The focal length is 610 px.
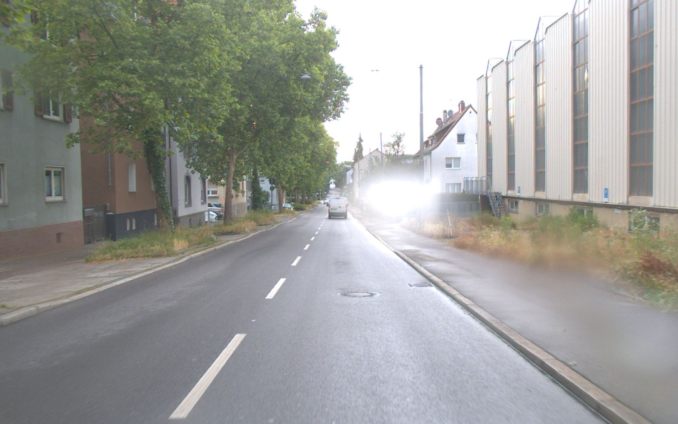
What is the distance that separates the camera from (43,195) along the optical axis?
2393 cm

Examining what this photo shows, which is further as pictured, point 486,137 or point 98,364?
point 486,137

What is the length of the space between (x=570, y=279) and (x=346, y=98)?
41.6 meters

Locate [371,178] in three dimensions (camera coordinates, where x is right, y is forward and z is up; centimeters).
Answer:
(415, 7799, 414)

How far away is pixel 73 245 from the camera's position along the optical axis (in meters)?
26.5

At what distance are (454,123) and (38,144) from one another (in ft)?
174

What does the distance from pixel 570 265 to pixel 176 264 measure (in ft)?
34.1

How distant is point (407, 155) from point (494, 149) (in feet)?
86.9

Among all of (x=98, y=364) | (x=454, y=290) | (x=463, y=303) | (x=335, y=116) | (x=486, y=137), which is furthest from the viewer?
(x=335, y=116)

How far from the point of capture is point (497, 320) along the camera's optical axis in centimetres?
810

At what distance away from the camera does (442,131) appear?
72043 mm

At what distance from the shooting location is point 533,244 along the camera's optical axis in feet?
52.5

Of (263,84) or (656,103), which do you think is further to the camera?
(263,84)

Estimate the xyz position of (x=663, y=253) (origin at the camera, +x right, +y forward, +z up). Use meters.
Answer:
(6.82, 12.66, -0.83)

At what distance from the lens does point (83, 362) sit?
6.29 metres

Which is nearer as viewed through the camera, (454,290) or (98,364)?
(98,364)

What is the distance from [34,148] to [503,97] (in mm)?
30340

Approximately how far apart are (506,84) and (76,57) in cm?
3086

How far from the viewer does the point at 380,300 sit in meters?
10.2

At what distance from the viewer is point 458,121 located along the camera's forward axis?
230 ft

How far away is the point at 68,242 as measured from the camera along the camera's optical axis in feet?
85.3

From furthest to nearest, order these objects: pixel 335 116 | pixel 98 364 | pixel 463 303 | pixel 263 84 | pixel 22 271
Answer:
pixel 335 116 → pixel 263 84 → pixel 22 271 → pixel 463 303 → pixel 98 364

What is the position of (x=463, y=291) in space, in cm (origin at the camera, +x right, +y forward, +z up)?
(221, 1076, -134)
